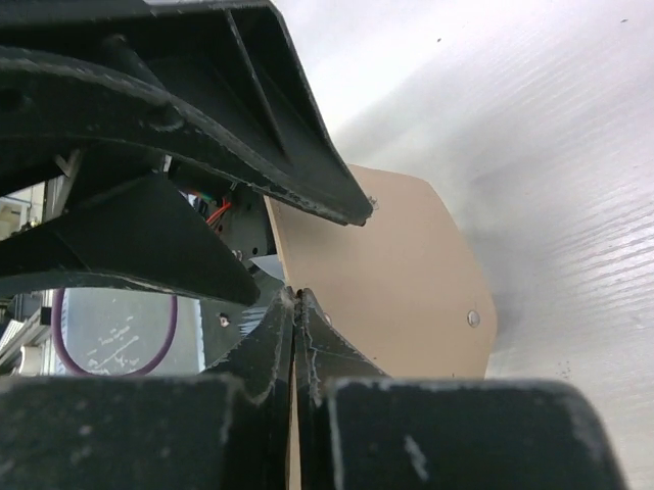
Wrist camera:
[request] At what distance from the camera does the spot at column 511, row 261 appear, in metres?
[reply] Roughly 0.217 m from the viewpoint.
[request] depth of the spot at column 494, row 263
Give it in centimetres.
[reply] Close to 22.3 cm.
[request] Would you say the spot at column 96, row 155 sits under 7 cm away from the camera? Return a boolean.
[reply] False
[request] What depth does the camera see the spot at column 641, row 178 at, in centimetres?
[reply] Maybe 18.8 cm.
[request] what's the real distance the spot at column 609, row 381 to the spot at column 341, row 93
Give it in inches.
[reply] Best guess: 9.3 in.
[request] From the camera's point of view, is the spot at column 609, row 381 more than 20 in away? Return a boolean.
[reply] False
